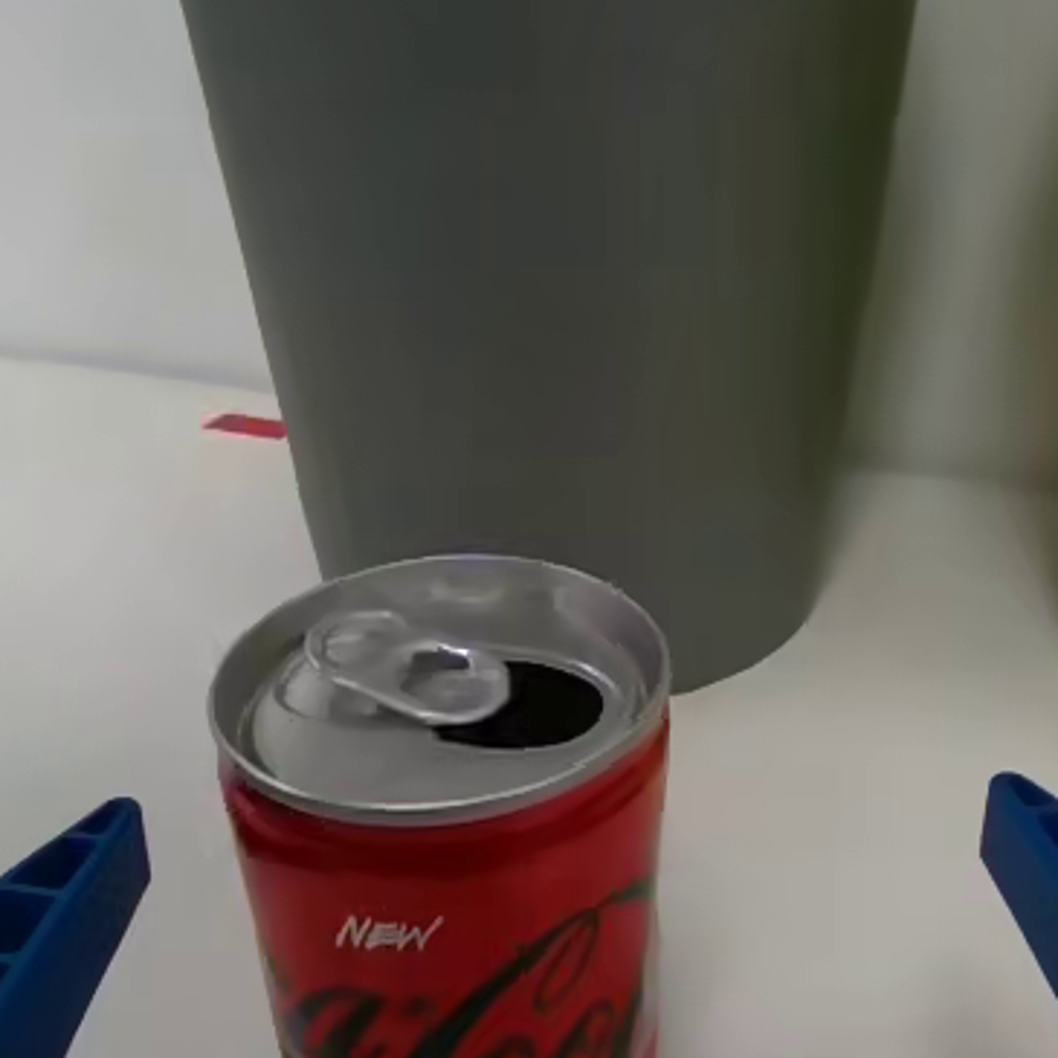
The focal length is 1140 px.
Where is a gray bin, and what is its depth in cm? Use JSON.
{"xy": [555, 102], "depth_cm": 22.5}
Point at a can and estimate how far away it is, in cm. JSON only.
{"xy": [447, 839], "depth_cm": 11.1}
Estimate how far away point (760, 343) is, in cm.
26.6
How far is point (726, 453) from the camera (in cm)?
27.6
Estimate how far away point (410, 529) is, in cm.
28.5
